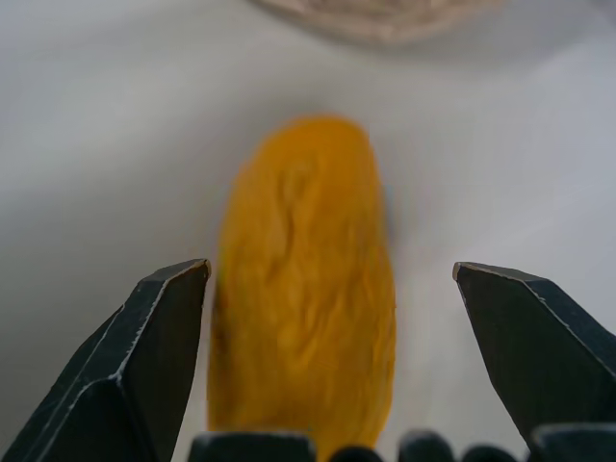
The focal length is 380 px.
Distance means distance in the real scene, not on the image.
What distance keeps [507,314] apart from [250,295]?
54 millimetres

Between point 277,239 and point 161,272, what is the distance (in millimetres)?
26

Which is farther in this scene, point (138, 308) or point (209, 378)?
point (209, 378)

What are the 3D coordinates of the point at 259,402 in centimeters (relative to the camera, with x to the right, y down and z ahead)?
(-0.9, 3.6, 7.8)

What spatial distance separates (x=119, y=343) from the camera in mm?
61

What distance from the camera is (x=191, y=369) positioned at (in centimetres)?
8.0

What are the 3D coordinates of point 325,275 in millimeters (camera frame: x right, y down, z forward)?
(5, 10, 82)

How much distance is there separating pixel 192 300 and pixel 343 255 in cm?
3.4

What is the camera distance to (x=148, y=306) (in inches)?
2.65

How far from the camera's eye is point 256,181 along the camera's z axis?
90mm

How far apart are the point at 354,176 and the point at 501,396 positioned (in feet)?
0.194

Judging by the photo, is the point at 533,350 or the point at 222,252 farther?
the point at 222,252

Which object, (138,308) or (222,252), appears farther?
(222,252)

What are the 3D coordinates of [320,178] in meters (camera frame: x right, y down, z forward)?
(0.004, -0.012, 0.088)

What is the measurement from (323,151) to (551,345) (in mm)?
61

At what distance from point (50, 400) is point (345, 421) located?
0.177ft

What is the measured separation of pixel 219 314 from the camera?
89 millimetres

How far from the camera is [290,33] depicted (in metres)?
0.175

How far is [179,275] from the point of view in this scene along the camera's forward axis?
0.254ft

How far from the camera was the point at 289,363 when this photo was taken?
0.256 feet

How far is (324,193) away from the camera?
0.087m
